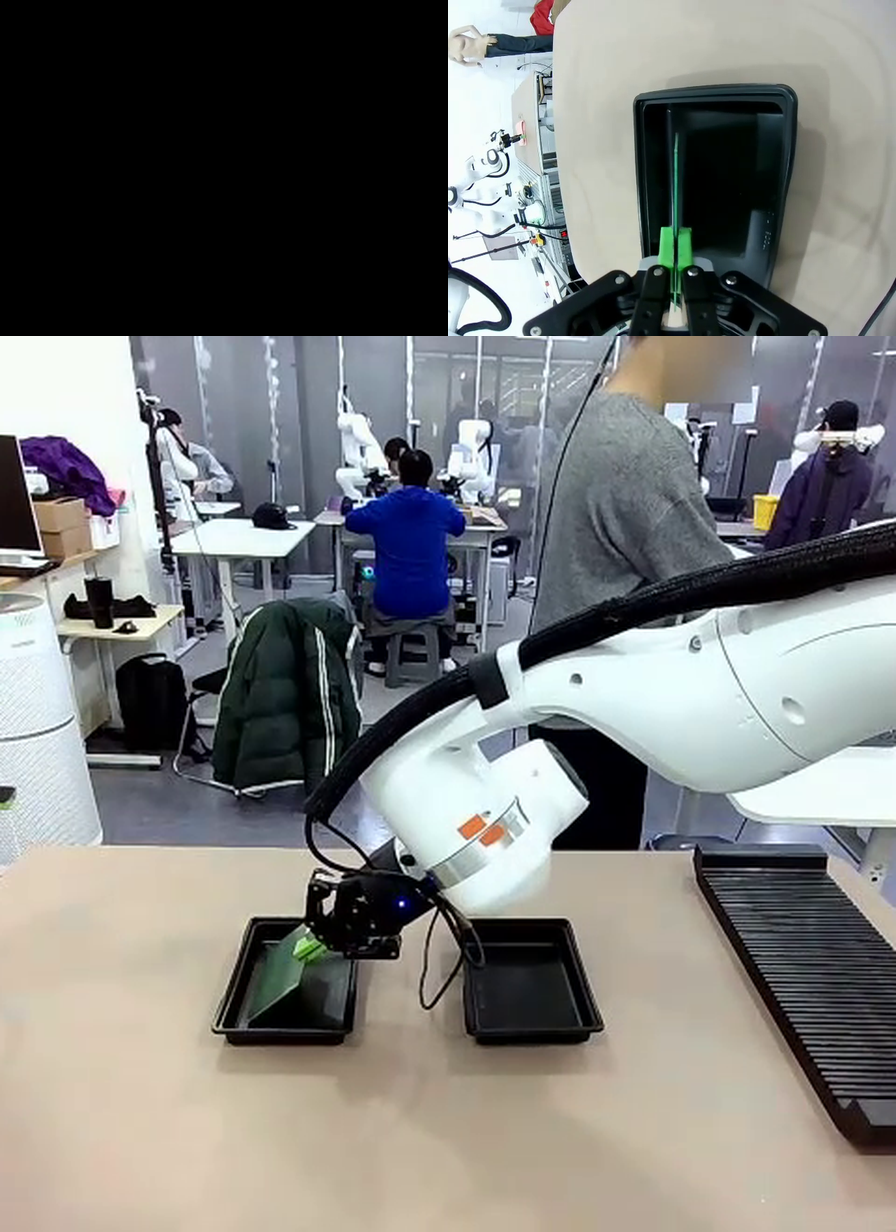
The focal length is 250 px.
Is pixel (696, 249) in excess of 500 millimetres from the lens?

no

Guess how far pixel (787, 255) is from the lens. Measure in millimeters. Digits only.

158

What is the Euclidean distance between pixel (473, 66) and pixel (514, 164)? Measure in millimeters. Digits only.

1262

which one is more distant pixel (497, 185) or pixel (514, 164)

pixel (514, 164)

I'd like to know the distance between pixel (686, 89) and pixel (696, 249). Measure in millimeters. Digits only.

134

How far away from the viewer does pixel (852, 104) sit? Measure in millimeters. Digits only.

111

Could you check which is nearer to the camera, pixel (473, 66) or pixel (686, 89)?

pixel (686, 89)

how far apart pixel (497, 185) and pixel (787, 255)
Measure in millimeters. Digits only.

2410

